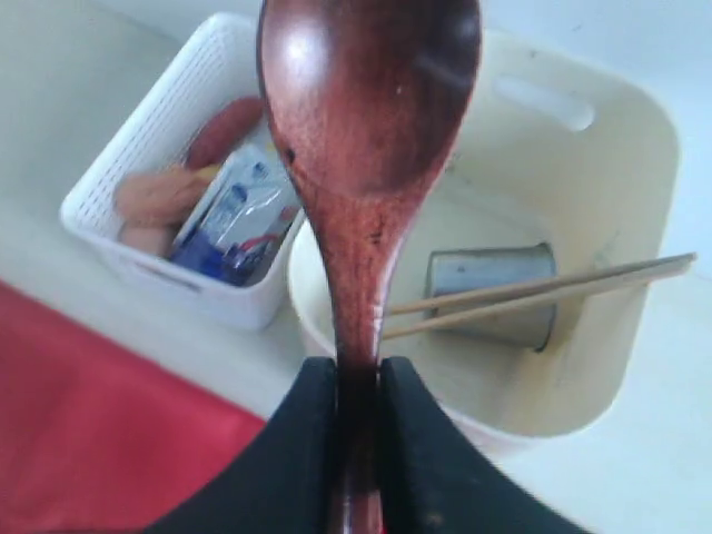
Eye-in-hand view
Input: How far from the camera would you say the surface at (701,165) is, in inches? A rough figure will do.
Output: Its depth is about 15 inches.
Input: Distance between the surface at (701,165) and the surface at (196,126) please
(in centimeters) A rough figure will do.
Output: roughly 39 centimeters
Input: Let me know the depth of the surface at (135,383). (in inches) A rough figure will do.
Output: Approximately 15 inches.
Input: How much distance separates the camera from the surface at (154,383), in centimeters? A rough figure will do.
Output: I'd estimate 38 centimeters.
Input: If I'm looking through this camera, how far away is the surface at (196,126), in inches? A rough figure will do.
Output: Looks like 18 inches.
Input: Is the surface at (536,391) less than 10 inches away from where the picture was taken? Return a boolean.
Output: false
